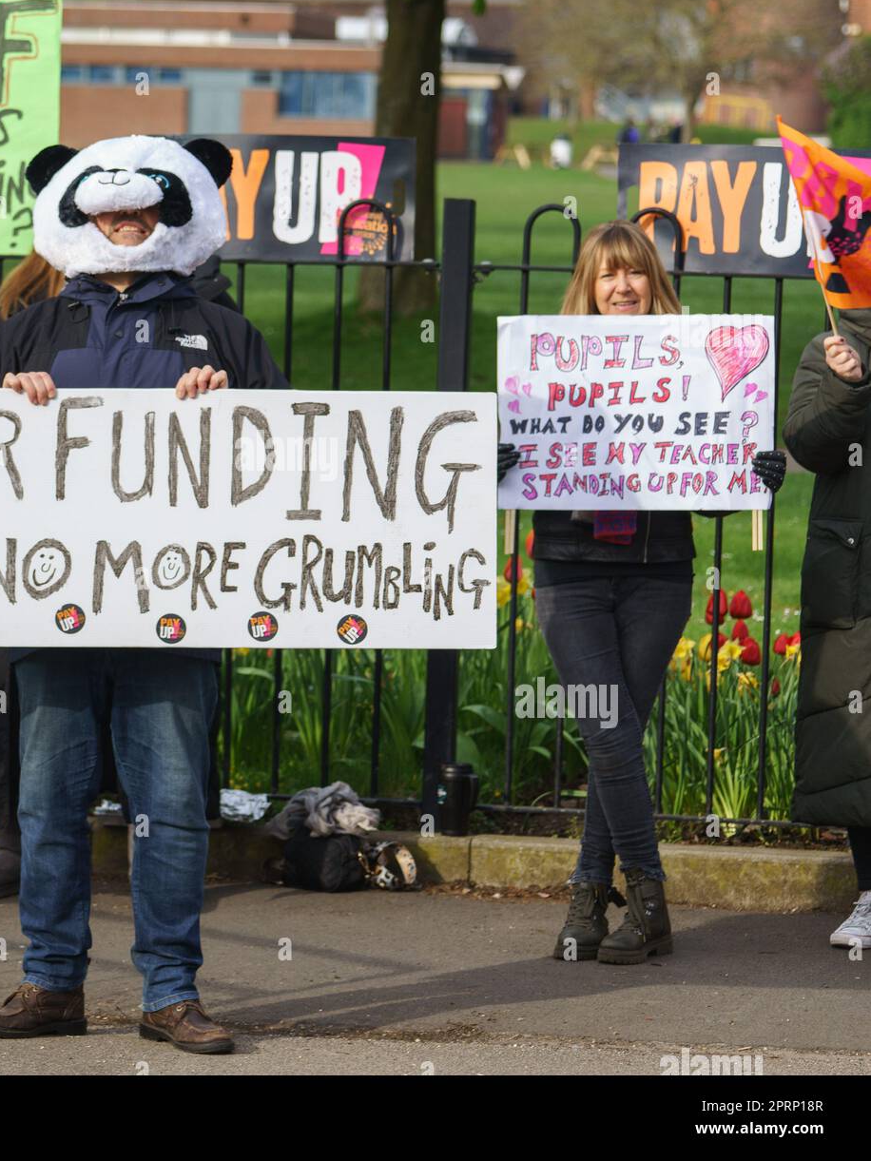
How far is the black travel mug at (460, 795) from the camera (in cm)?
1189.8
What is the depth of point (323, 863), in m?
11.570
